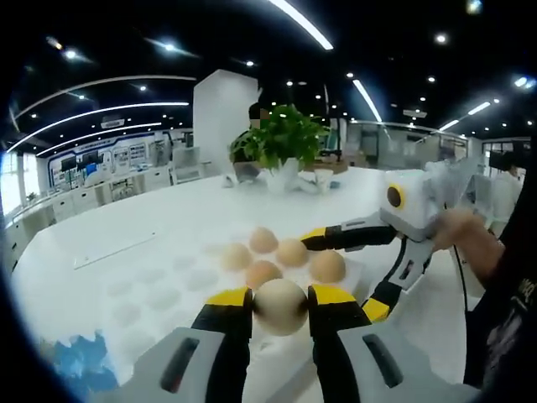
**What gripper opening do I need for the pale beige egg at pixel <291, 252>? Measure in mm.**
39 millimeters

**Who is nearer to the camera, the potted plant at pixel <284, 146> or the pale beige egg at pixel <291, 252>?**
The pale beige egg

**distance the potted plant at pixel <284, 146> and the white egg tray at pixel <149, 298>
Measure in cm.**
58.4 centimeters

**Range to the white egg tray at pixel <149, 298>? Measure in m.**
0.139 meters

